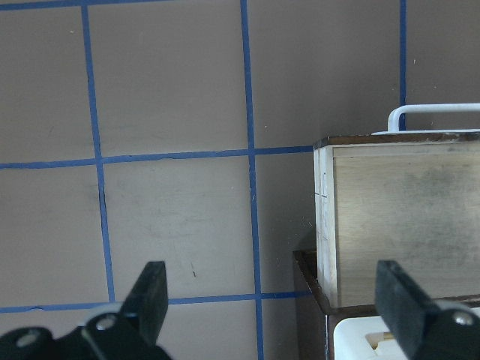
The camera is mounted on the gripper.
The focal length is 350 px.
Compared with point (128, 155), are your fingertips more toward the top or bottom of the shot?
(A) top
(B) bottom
B
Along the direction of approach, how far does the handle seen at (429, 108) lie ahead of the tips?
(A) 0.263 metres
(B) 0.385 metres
A
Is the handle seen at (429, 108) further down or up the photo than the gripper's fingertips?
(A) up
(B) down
A
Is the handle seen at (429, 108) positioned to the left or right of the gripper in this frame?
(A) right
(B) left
A
